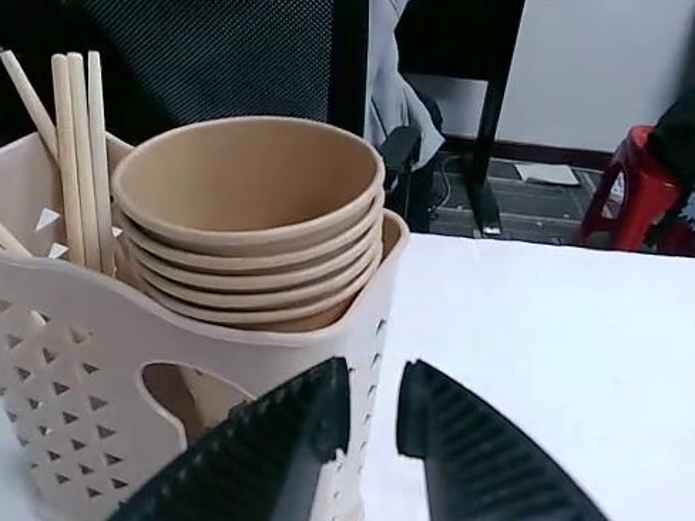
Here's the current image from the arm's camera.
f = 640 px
(1) How far does the camera sit from the cups at (252, 219)? Reply in plain English.
Solution: 216 mm or so.
(2) I'd like to know the distance between the spot at pixel (331, 135) and the basket at (67, 352). Reply in plain English.
Solution: Straight line: 115 mm.
